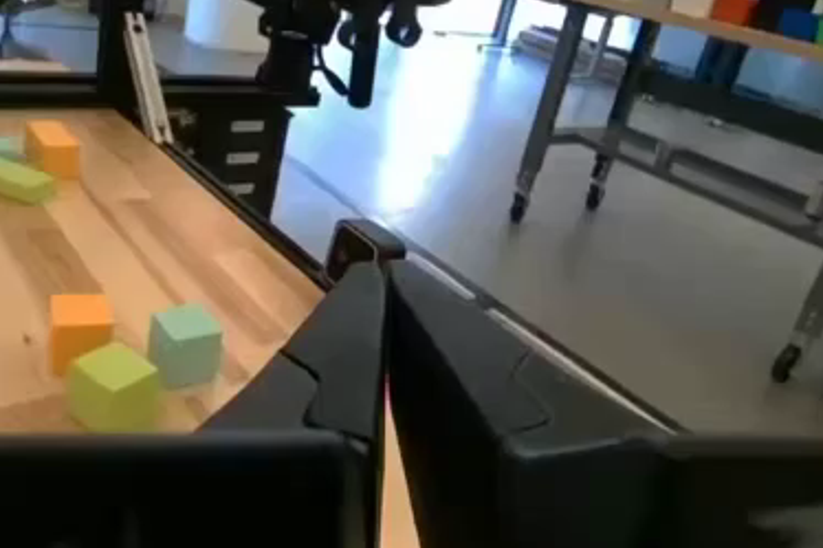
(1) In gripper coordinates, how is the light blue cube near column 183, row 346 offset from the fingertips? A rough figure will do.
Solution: It's 0.08 m to the left, 0.16 m down and 0.22 m forward.
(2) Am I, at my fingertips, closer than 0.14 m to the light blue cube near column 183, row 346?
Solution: Nope
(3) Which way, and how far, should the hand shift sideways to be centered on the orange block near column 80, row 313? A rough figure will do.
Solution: Looks like 0.13 m to the left.
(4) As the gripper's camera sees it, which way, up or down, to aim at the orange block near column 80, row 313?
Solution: Down, in its own frame.
